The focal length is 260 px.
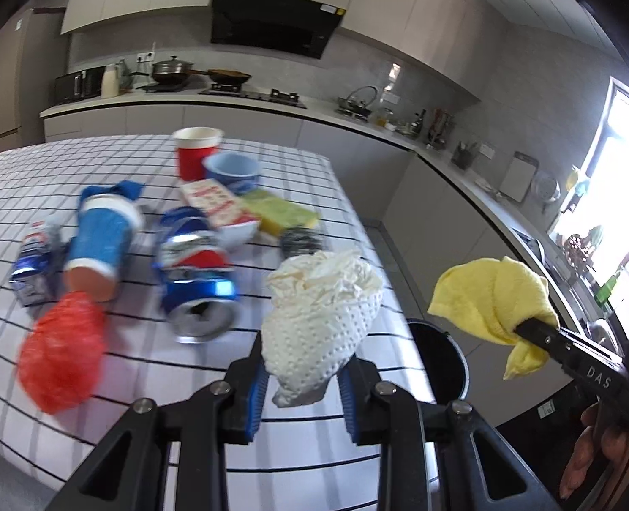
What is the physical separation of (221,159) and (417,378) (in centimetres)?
36.6

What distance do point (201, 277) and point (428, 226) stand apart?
1.67 meters

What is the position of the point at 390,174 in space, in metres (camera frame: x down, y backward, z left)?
(-0.621, -1.856, -0.581)

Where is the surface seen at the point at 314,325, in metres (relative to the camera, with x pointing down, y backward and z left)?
(0.022, -0.079, 0.000)

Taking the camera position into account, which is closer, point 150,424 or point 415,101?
point 150,424

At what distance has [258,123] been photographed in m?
1.47

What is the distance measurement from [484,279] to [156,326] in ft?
0.86

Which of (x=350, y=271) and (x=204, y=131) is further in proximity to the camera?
(x=204, y=131)

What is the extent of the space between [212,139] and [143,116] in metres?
1.53

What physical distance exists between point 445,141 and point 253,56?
1846 mm

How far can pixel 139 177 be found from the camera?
0.33 meters

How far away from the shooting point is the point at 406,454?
0.04 m

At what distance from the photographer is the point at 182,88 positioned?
56.39 inches

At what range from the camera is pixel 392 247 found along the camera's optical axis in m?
1.96

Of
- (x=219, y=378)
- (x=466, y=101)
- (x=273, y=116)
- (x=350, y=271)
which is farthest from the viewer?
(x=466, y=101)

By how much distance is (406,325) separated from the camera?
26.7 centimetres

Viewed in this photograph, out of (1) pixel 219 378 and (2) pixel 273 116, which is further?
(2) pixel 273 116

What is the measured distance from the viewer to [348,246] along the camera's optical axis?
334mm

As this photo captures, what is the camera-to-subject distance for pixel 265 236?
0.30m

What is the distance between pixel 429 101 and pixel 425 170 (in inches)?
37.90

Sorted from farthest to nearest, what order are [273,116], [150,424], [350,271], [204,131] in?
[273,116] > [204,131] > [350,271] > [150,424]

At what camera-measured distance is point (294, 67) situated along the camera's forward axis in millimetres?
1660

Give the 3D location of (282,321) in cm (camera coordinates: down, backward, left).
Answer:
(2.1, -8.1, 1.0)
